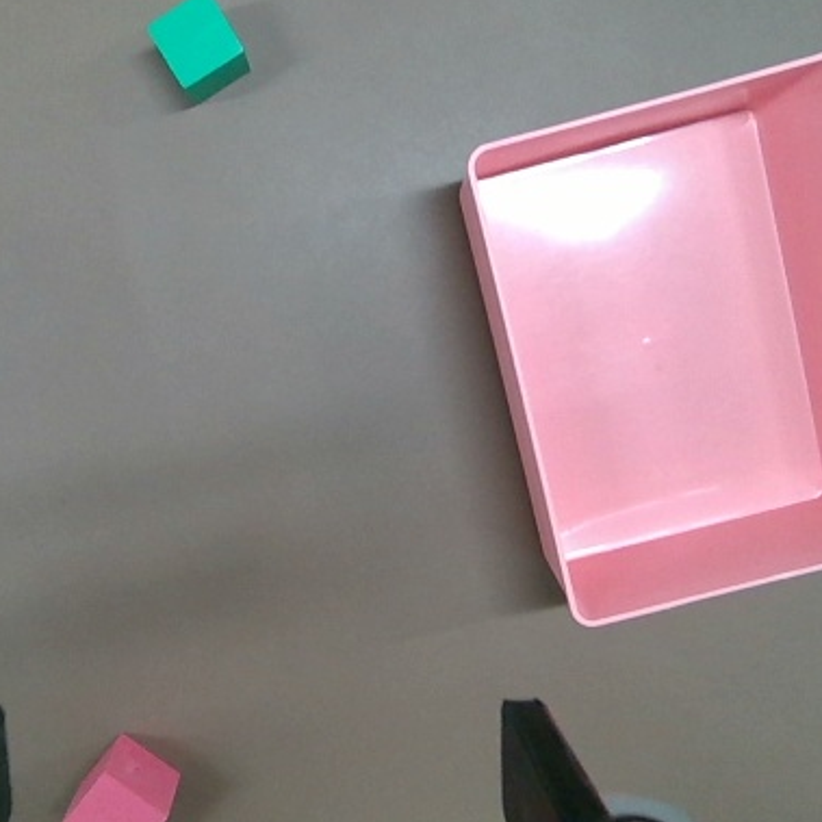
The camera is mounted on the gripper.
the green cube near (198, 42) physical width - 1.9 inches
spatial distance the pink cube near (120, 807) to the green cube near (198, 42) - 21.4 inches
